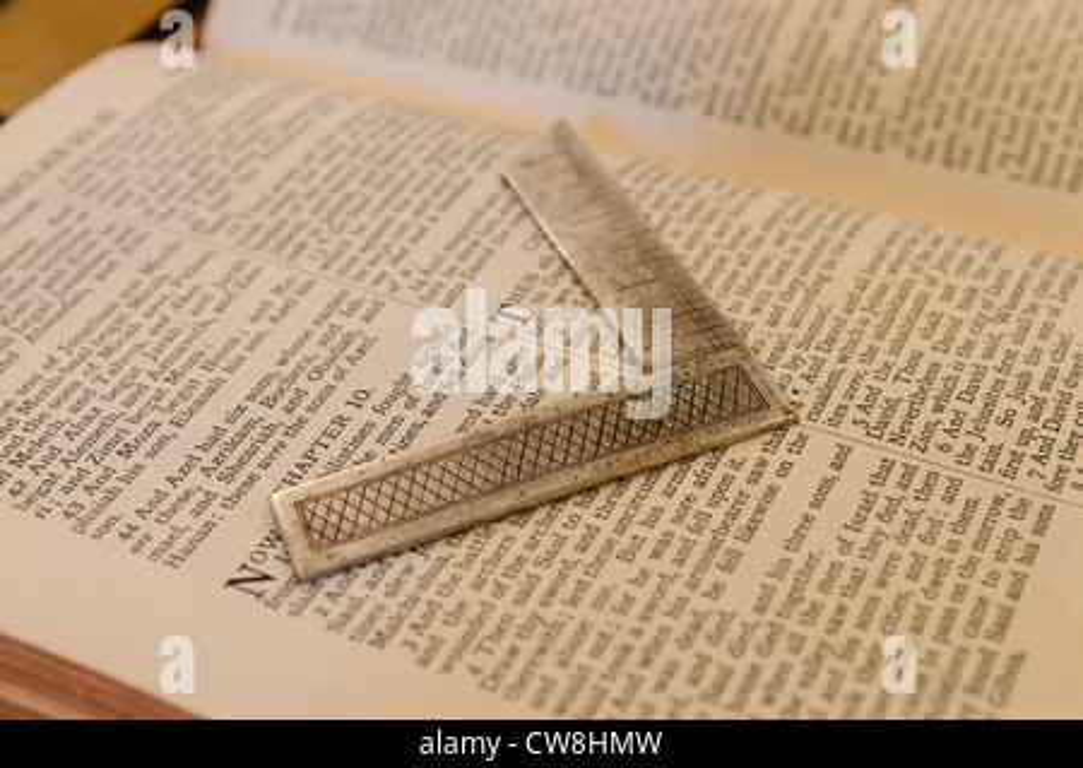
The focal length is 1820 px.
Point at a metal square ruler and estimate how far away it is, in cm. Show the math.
Location: (561, 427)
Edges: (302, 576), (691, 282)
Size in pixels = √((691 - 302)² + (576 - 282)²) = 488 px
Real size ≈ 6.3 cm
Distance = focal length · real size / size in pixels = 1820 · 6.3 / 488 = 23.5 cm
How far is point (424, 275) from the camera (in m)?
0.264
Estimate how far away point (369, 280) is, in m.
0.264
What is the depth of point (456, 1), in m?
0.309
